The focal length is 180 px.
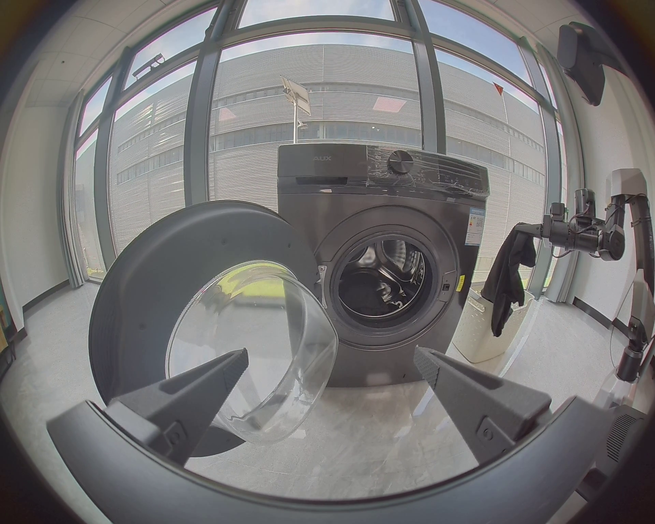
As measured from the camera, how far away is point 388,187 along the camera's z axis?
39.3 cm

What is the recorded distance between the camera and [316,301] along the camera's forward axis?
316mm

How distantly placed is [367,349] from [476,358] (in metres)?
0.645

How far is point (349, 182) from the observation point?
393mm

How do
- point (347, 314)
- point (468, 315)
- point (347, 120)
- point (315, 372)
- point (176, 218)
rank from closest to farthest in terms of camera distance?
1. point (176, 218)
2. point (315, 372)
3. point (347, 314)
4. point (468, 315)
5. point (347, 120)

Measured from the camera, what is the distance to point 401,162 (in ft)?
1.203

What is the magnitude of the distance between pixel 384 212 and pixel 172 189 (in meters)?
1.372

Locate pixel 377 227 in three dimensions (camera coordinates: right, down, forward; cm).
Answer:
(12.7, -8.8, 43.6)

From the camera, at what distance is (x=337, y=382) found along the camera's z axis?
0.611 metres

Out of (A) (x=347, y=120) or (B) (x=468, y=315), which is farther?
(A) (x=347, y=120)

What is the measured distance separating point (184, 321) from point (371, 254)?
66.5cm

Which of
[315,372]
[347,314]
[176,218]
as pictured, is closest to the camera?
[176,218]

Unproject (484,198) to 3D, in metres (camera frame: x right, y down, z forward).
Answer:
(0.454, -0.183, 0.387)

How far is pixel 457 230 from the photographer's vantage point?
1.386ft

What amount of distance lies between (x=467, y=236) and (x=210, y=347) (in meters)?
0.632

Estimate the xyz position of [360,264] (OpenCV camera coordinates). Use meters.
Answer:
(0.137, 0.010, 0.726)

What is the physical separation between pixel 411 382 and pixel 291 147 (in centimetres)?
94.1

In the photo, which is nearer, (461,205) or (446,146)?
(461,205)

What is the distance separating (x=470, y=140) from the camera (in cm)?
83.2

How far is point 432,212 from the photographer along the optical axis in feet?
1.346

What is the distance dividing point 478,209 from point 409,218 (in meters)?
0.227

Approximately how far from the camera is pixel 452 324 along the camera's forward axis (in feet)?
1.711

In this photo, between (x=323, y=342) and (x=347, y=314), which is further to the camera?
(x=347, y=314)
